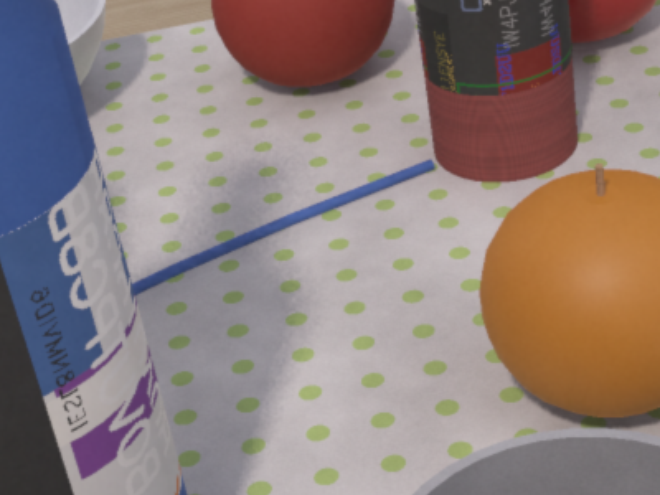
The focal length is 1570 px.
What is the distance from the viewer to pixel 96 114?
732mm

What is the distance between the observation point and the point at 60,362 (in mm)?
385

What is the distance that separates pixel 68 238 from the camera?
14.80 inches

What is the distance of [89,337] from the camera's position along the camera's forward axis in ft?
1.281

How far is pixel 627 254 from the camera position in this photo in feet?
1.513

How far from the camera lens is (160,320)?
586mm

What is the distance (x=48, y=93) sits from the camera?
1.184 feet

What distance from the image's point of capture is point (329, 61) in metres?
0.689

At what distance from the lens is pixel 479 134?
0.620 meters
